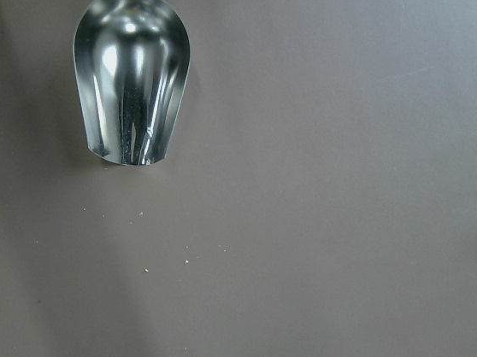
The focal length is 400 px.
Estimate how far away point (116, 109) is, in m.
0.346
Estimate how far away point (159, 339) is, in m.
0.387
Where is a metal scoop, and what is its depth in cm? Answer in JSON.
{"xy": [132, 46], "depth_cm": 33.7}
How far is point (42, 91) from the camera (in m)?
0.363
